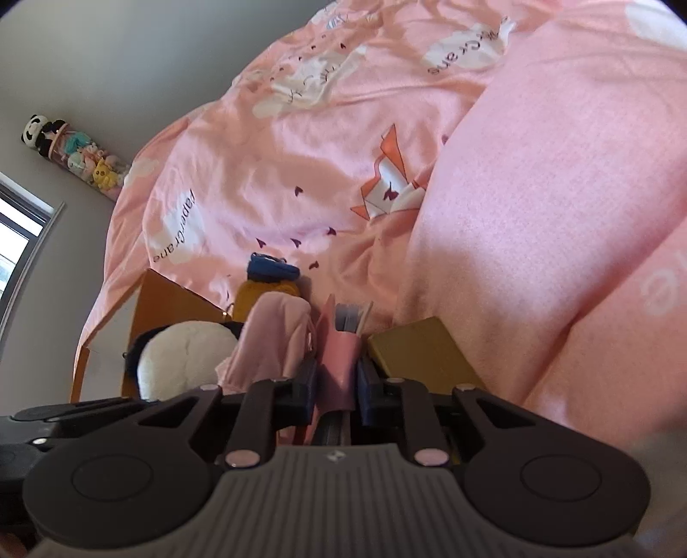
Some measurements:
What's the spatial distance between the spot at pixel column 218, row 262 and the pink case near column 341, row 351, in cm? 36.6
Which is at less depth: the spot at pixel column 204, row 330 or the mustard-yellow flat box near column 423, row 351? mustard-yellow flat box near column 423, row 351
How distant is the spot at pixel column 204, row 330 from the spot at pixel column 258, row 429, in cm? 14.2
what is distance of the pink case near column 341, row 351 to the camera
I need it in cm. 13.3
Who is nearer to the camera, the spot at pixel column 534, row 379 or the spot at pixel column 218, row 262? spot at pixel column 534, row 379
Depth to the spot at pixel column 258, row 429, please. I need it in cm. 6.7
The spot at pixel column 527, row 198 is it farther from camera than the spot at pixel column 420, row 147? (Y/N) N
